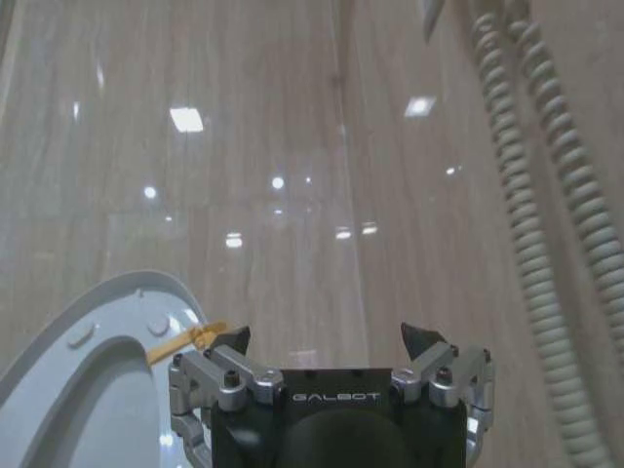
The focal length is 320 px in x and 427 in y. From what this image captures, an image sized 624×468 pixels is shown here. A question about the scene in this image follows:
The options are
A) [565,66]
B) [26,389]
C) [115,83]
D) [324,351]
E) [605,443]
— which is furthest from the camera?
[115,83]

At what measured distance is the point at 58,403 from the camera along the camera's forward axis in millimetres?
485

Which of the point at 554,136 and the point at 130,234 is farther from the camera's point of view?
the point at 130,234

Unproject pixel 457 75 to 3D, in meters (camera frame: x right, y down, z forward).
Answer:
(0.148, -0.131, 0.328)

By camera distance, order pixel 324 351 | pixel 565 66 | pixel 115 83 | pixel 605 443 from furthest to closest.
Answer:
1. pixel 115 83
2. pixel 324 351
3. pixel 565 66
4. pixel 605 443

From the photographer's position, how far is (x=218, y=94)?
37.25 inches

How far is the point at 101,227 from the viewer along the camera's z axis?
2.604 feet

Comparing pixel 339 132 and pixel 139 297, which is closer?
pixel 139 297

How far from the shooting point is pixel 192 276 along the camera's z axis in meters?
0.772

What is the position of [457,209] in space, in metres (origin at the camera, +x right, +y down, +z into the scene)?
(0.152, -0.026, 0.338)

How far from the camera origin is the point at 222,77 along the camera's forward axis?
965 millimetres

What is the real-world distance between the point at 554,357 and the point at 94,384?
62.8cm

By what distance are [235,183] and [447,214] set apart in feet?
2.089

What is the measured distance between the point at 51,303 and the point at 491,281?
0.899m

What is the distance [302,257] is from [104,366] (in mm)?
455

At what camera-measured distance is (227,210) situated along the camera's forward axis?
841 mm

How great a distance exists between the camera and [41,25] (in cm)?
97.2

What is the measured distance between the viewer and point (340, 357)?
2.420 feet

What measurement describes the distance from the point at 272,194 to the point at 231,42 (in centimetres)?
43.8

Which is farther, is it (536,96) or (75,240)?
(75,240)

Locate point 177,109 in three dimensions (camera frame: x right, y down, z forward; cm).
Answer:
(-41.6, -29.3, 92.1)

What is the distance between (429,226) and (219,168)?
2.106 ft

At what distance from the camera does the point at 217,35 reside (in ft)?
3.302
